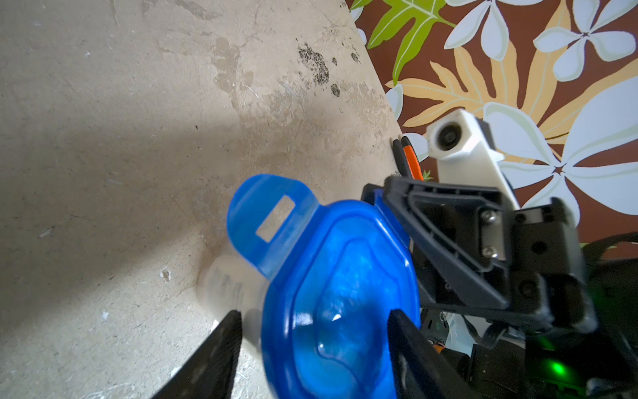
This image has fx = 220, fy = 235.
Identify whether the end effector should move up or down in the wrist image to point at the blue lid at pixel (342, 277).

Up

can u tell if the blue lid at pixel (342, 277) is left or right of gripper

Right

Along the tool's pointing axis, how far past the tip is the blue lid at pixel (342, 277) (m)?

0.005 m

